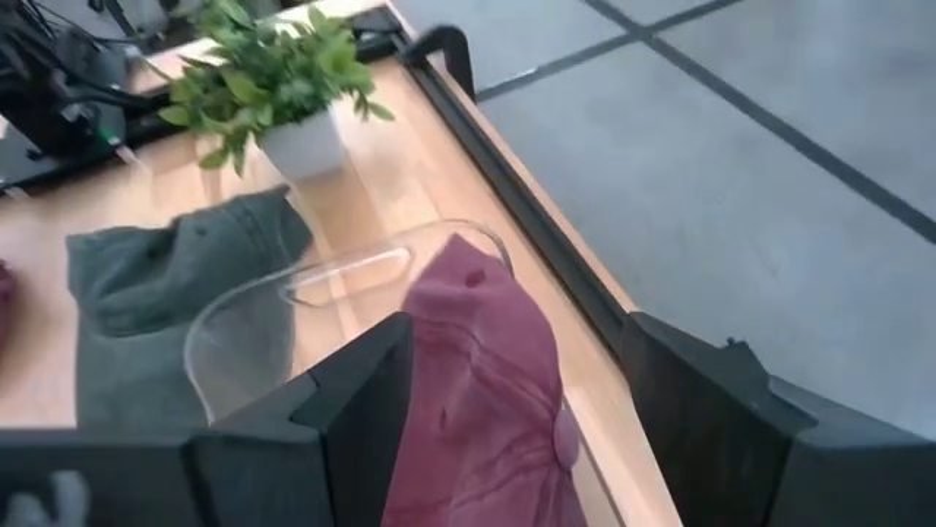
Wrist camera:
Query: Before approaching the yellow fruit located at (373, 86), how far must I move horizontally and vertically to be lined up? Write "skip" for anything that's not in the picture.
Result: skip
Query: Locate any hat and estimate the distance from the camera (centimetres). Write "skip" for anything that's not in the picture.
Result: (476, 366), 16.9cm
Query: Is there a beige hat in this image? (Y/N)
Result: N
